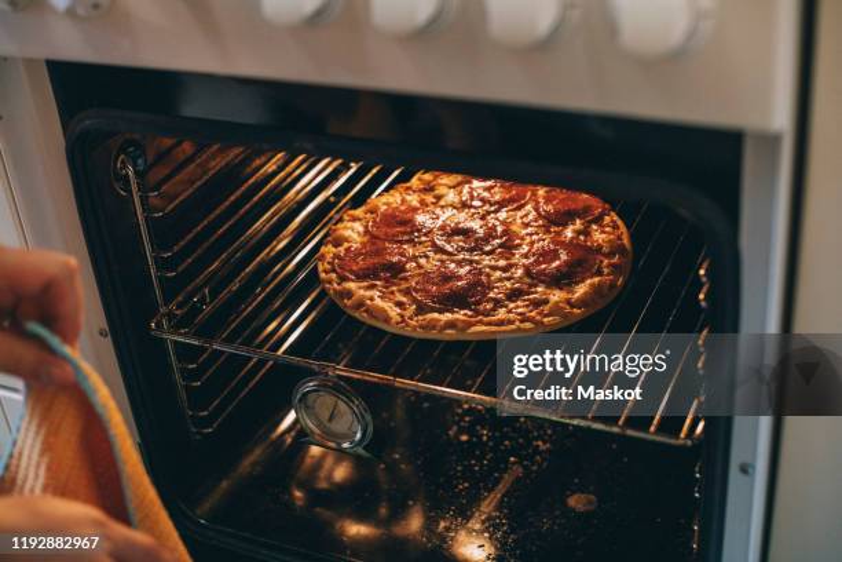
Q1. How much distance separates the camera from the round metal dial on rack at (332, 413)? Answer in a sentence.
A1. The round metal dial on rack at (332, 413) appears at a camera distance of 118 cm.

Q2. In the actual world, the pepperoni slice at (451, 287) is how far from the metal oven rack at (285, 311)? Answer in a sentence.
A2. The straight-line distance between the pepperoni slice at (451, 287) and the metal oven rack at (285, 311) is 14 cm.

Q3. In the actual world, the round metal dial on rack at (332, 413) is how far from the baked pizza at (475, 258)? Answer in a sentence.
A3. The estimated distance from the baked pizza at (475, 258) to the round metal dial on rack at (332, 413) is 17 cm.

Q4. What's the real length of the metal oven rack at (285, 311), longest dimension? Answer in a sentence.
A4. The physical length of the metal oven rack at (285, 311) comes to roughly 44 cm.

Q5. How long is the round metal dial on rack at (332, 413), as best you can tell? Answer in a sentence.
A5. The overall length of the round metal dial on rack at (332, 413) works out to 7 cm.

